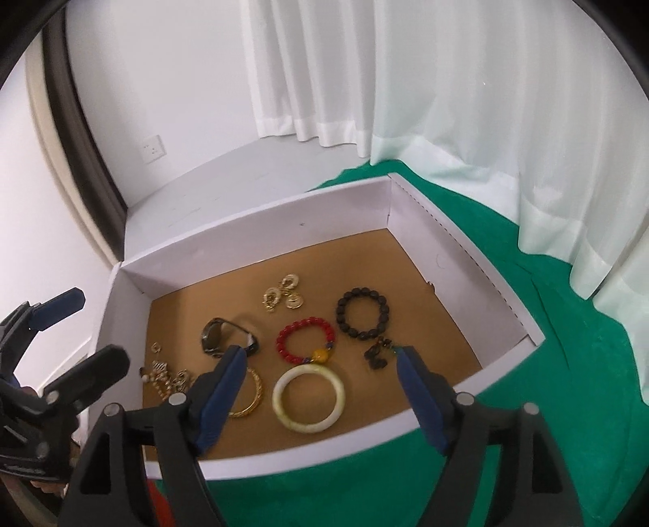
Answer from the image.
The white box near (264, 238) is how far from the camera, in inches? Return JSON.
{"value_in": 14.3}
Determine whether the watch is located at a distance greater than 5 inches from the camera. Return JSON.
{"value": true}
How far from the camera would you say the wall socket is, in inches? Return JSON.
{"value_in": 26.1}
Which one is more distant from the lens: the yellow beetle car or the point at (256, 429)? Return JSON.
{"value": null}
